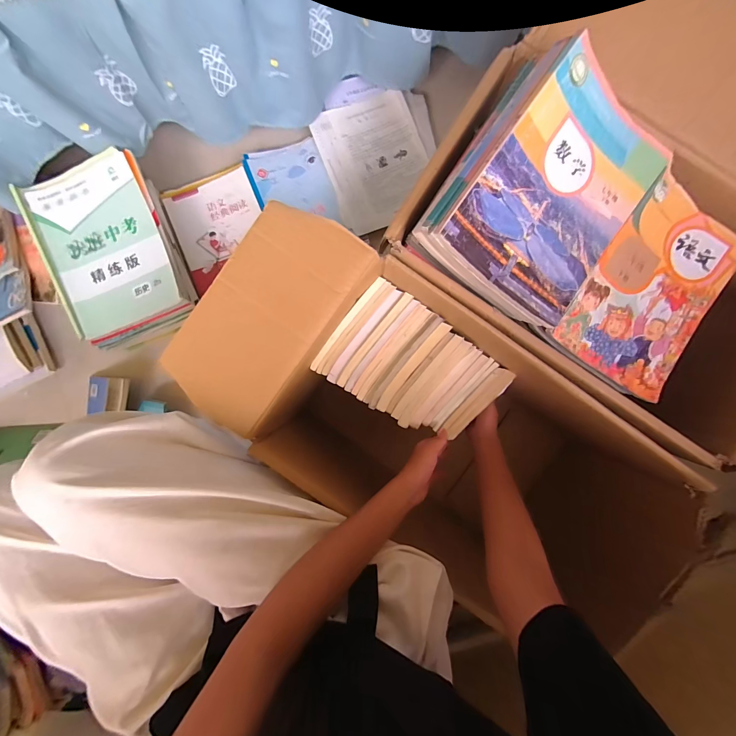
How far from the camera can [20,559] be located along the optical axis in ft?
1.03

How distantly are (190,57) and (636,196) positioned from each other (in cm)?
66.8

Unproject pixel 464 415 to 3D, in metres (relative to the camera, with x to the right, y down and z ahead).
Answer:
(0.152, 0.075, 0.501)

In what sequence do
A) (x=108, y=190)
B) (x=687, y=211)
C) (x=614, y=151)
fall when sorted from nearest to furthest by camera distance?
(x=614, y=151), (x=687, y=211), (x=108, y=190)

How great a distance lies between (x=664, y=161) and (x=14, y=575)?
0.85 m

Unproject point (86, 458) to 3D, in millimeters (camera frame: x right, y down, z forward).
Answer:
(-274, 89, 309)

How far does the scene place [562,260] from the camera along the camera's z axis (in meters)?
0.39

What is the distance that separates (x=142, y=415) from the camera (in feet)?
1.20

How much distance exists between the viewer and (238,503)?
34.4cm

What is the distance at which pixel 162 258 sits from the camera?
0.57 metres

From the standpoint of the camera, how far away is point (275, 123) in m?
0.64

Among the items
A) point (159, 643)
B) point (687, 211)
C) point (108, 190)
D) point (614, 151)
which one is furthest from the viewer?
point (108, 190)

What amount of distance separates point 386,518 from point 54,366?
81.8 cm

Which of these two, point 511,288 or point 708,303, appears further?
point 708,303

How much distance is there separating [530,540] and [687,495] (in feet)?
0.77

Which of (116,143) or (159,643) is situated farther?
(116,143)

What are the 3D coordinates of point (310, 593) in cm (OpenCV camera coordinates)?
(-5.3, 20.9, 29.4)

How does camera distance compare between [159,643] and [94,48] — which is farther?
[94,48]

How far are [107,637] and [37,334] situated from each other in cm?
67.5

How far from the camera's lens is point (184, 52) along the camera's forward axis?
479 mm

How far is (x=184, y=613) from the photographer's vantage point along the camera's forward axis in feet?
1.20

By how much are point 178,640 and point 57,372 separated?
2.200ft

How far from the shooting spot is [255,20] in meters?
0.47
